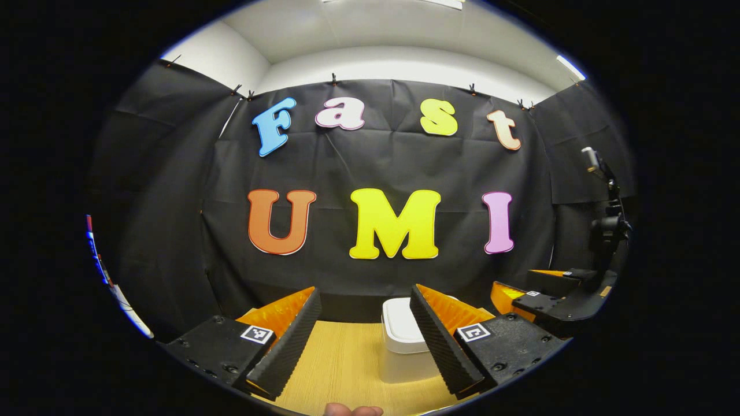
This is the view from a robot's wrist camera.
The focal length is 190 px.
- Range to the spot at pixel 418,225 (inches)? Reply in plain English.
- The spot at pixel 418,225 is at a depth of 26.2 inches.
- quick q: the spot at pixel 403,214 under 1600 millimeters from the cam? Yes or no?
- Yes.
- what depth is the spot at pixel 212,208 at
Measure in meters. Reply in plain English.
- The spot at pixel 212,208 is at a depth of 0.574 meters.
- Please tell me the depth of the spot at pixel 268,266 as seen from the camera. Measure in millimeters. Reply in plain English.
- The camera is separated from the spot at pixel 268,266 by 613 millimeters.
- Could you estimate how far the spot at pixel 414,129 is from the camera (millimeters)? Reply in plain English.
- From the viewpoint of this photo, the spot at pixel 414,129 is 695 millimeters away.
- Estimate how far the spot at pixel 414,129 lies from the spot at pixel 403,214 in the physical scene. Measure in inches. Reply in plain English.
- As the crow flies, the spot at pixel 403,214 to the spot at pixel 414,129 is 16.3 inches.
